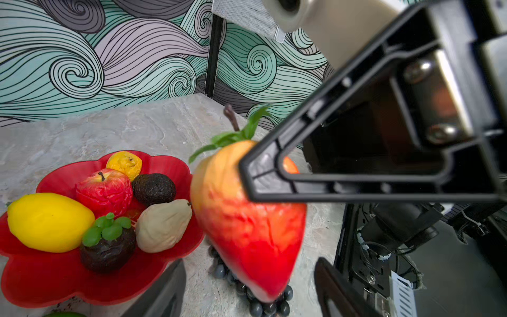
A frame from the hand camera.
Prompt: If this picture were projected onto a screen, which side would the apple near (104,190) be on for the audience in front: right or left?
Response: Left.

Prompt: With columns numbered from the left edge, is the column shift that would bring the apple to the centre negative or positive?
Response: Positive.

